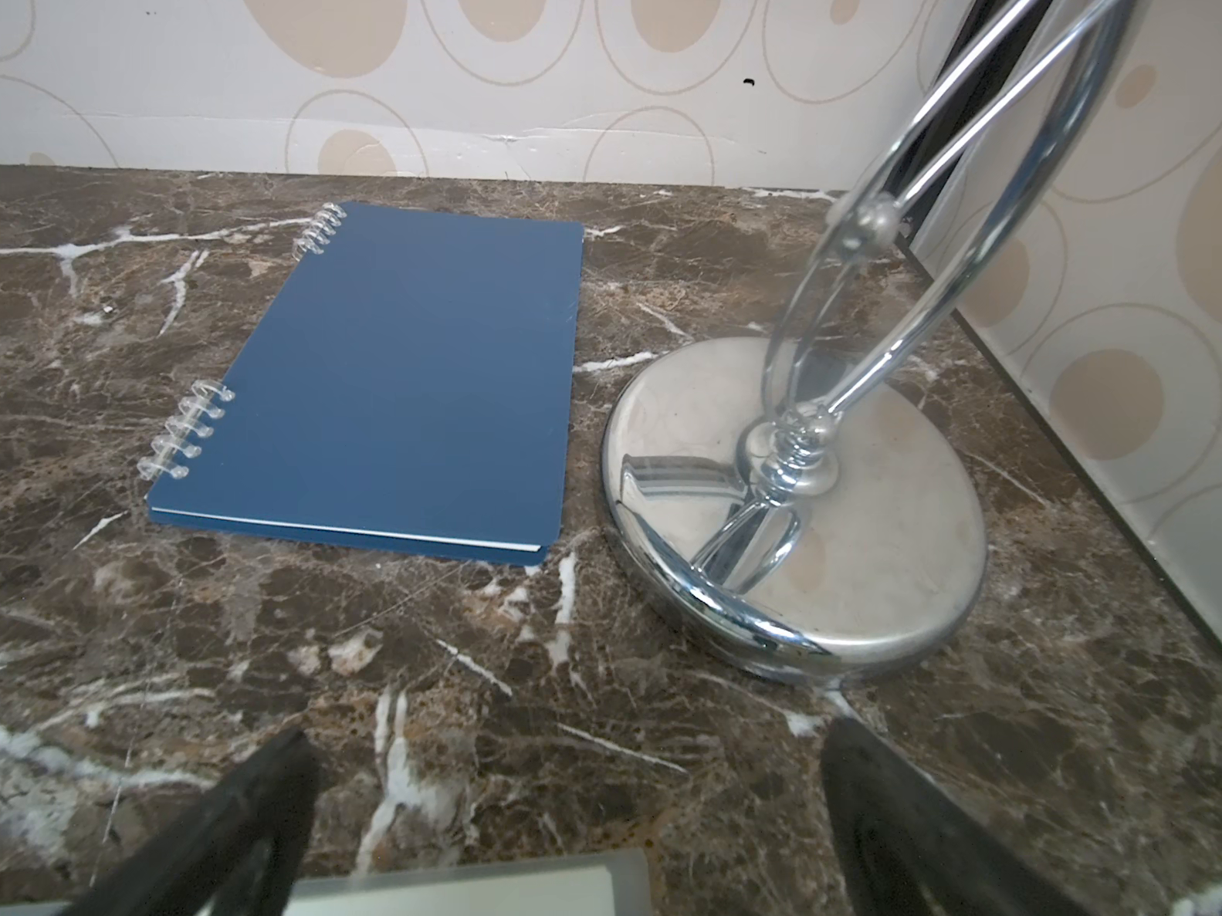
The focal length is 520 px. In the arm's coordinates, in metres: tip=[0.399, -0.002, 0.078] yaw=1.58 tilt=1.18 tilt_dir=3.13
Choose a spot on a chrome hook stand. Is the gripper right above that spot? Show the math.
Chrome hook stand: pixel (798, 512)
Spot straight below the gripper: (554, 818)
Error right in the image ≈ 0.084 m
Error up in the image ≈ 0.084 m
Image right, in the arm's axes = (cos(yaw), sin(yaw)) = (cos(1.58), sin(1.58)) = (-0.009, 1.000)
Image up, in the arm's axes = (-sin(yaw), cos(yaw)) = (-1.000, -0.009)
Move = error right · image right + error up · image up = 0.084 · (-0.009, 1.000) + 0.084 · (-1.000, -0.009) = (-0.085, 0.083) m
Target = tip + move = (0.399, -0.002) + (-0.085, 0.083) = (0.314, 0.081) m
Distance to move = √((-0.085)² + 0.083²) = 0.119 m
Lined up (within 0.02 m)? 0.119 ≥ 0.02, so no
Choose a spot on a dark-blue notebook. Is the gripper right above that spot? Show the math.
Dark-blue notebook: pixel (404, 380)
Spot straight below the gripper: (554, 818)
Error right in the image ≈ -0.070 m
Error up in the image ≈ 0.150 m
Image right, in the arm's axes = (cos(yaw), sin(yaw)) = (cos(1.58), sin(1.58)) = (-0.009, 1.000)
Image up, in the arm's axes = (-sin(yaw), cos(yaw)) = (-1.000, -0.009)
Move = error right · image right + error up · image up = -0.070 · (-0.009, 1.000) + 0.150 · (-1.000, -0.009) = (-0.149, -0.071) m
Target = tip + move = (0.399, -0.002) + (-0.149, -0.071) = (0.250, -0.073) m
Distance to move = √((-0.149)² + (-0.071)²) = 0.165 m
Lined up (within 0.02 m)? 0.165 ≥ 0.02, so no
